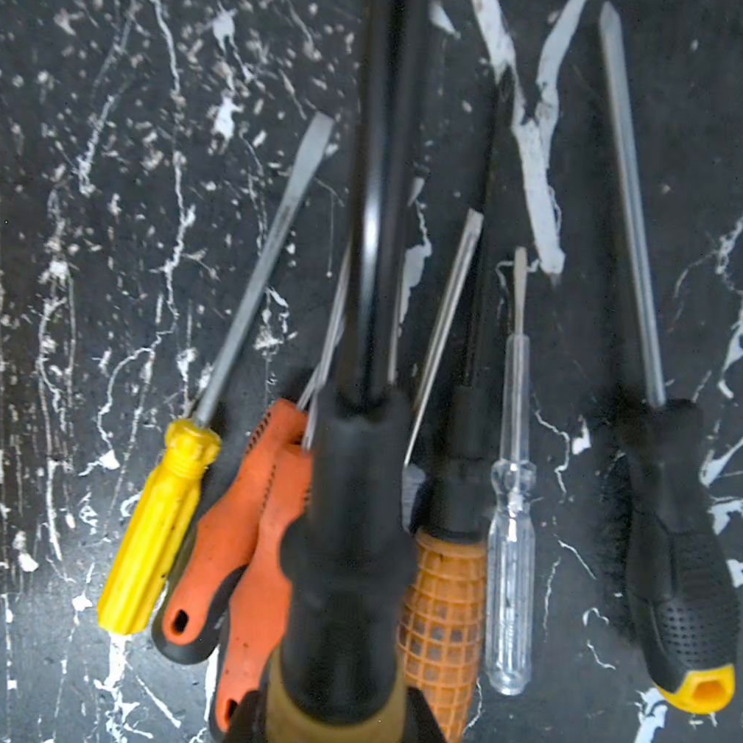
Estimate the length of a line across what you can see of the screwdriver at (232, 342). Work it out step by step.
Real size ≈ 16.0 cm
Edges: (115, 633), (324, 115)
Size in the image = √((324 − 115)² + (633 − 115)²) = 559 px
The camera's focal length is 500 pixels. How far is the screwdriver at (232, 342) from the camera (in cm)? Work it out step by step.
Distance = focal length × real size ÷ size in the image = 500 × 16.0 ÷ 559 = 14.3 cm
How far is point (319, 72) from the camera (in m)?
0.141
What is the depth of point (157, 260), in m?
0.155
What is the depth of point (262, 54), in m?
0.141
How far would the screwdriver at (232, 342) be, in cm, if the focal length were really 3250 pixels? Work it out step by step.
Distance = focal length × real size ÷ size in the image = 3250 × 16.0 ÷ 559 = 93.0 cm
